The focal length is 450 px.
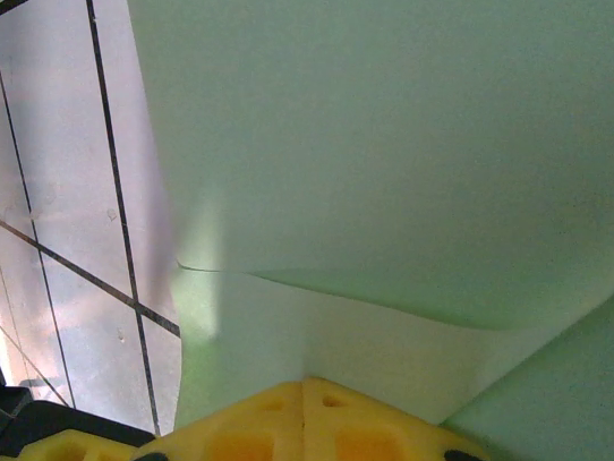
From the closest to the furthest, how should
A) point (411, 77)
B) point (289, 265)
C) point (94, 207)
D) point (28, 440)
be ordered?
point (411, 77), point (289, 265), point (28, 440), point (94, 207)

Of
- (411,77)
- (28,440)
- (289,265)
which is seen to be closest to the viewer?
(411,77)

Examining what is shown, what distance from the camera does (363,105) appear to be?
69 millimetres

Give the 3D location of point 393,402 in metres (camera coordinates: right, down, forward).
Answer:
(0.015, 0.030, 0.078)

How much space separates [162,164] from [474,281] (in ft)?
0.27

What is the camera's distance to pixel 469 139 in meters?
0.06

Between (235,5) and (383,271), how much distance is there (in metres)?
0.06

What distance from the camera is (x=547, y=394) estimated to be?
60 millimetres

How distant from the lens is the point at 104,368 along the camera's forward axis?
0.606ft

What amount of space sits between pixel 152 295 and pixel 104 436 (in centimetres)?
4.2

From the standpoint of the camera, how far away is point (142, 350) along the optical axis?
0.15 m

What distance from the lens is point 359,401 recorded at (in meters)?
0.08

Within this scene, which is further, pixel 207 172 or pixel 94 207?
pixel 94 207

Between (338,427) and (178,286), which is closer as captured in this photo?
(338,427)

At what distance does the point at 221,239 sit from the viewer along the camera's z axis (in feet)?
0.34

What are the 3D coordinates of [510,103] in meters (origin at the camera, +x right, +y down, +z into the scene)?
(0.024, -0.015, 0.054)

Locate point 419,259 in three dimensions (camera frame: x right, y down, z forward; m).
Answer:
(0.017, 0.004, 0.068)

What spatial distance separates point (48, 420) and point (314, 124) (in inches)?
4.36

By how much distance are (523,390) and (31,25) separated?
0.587ft

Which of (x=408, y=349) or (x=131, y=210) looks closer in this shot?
(x=408, y=349)

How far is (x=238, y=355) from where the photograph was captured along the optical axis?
108 mm

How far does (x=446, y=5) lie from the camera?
0.06 m

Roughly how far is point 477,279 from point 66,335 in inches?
8.39
